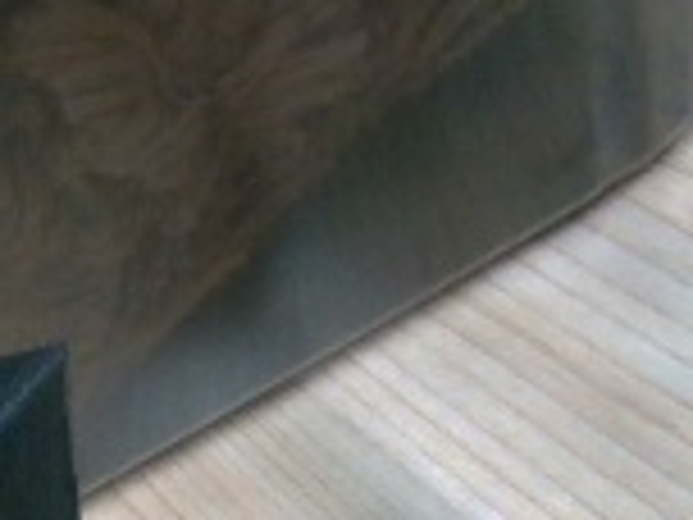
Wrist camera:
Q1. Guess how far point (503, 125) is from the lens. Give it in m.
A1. ~0.148 meters

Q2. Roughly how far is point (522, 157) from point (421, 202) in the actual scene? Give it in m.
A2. ~0.017 meters

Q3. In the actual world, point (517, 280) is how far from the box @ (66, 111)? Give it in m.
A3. ~0.082 meters

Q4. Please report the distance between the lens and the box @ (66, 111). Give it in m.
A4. ~0.116 meters

